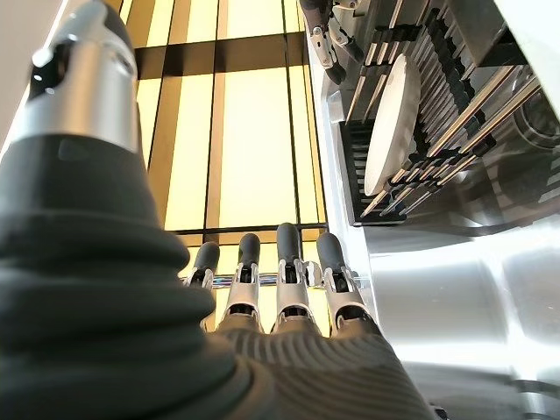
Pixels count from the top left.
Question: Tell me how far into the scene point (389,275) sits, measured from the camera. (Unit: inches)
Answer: 15.7 inches

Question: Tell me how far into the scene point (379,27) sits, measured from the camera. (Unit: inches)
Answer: 14.1 inches

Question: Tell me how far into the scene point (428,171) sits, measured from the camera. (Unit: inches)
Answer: 12.4 inches

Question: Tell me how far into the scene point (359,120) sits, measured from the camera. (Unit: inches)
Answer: 19.5 inches

